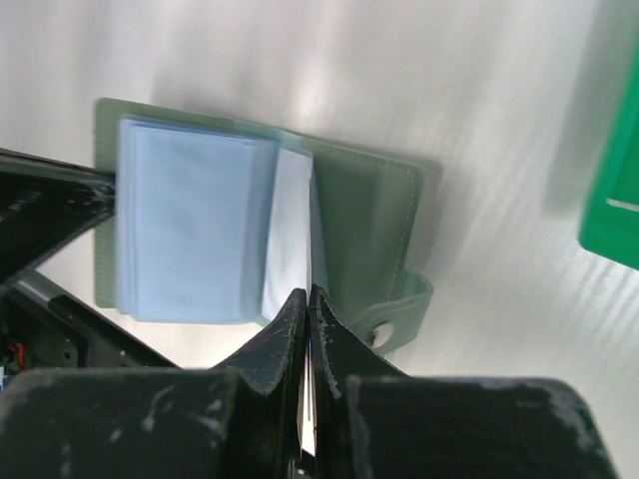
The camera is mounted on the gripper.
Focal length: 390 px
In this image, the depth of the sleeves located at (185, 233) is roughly 7.0 inches.
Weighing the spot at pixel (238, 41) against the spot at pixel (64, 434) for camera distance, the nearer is the spot at pixel (64, 434).
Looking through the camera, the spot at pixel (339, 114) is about 6.8 inches away.
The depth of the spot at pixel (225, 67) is 7.5 inches.
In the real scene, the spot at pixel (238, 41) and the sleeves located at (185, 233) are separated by 3.7 inches, point to point.
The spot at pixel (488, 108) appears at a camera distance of 5.8 inches.
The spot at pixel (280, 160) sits 7.0 inches from the camera.
